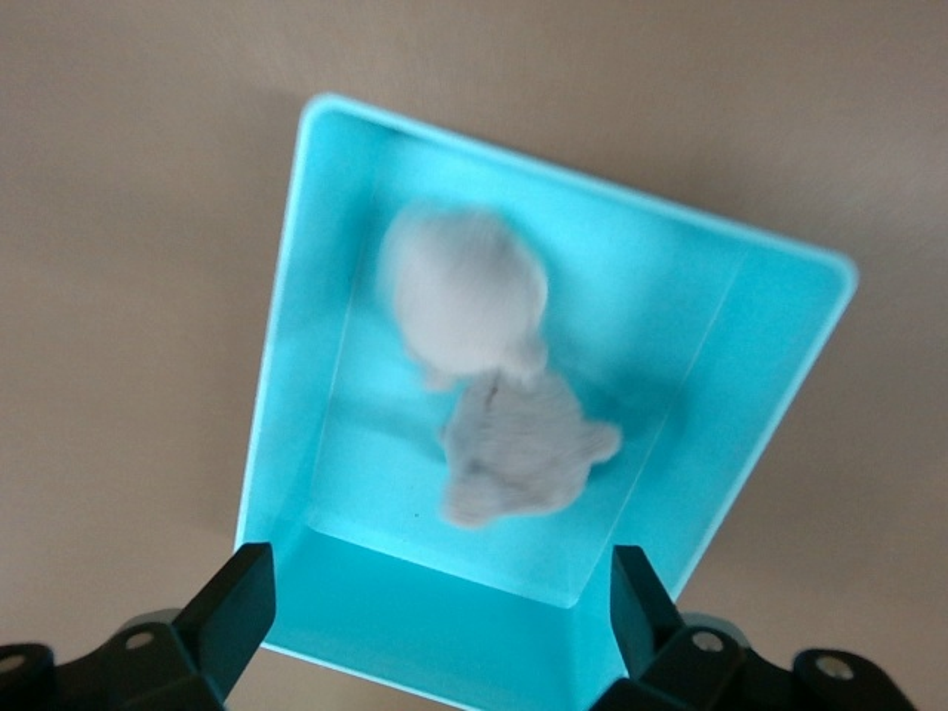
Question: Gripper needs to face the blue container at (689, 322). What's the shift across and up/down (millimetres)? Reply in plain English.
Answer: Shift 138 millimetres right and 70 millimetres up.

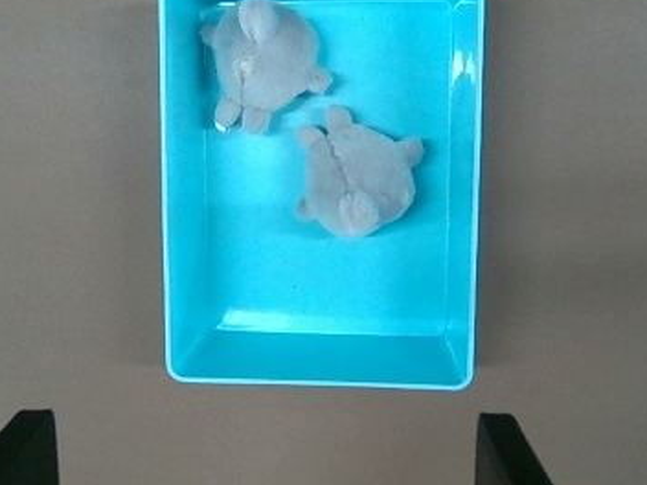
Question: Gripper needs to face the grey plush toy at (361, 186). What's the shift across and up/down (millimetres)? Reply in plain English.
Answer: Shift 50 millimetres right and 26 millimetres up.

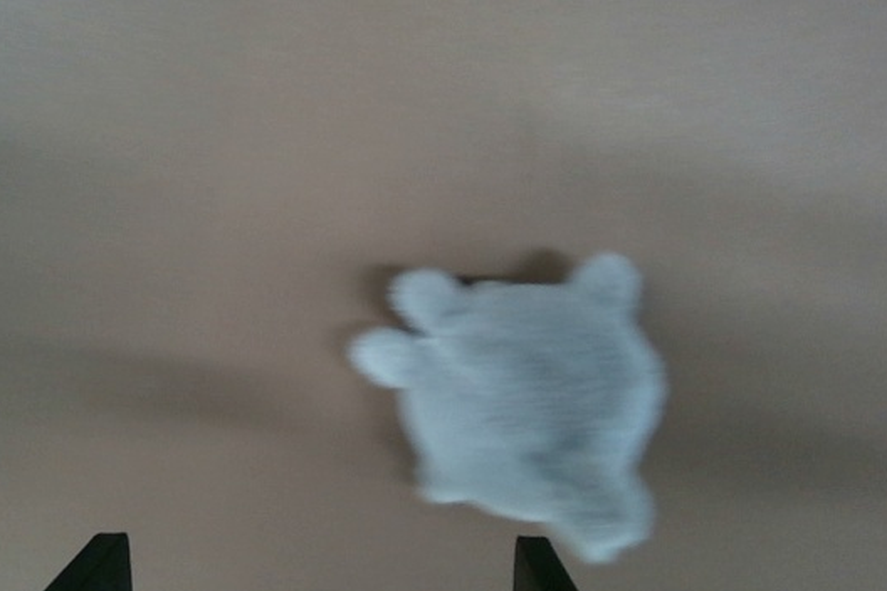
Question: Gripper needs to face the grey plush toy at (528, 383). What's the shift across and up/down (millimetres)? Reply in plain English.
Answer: Shift 78 millimetres right and 30 millimetres up.

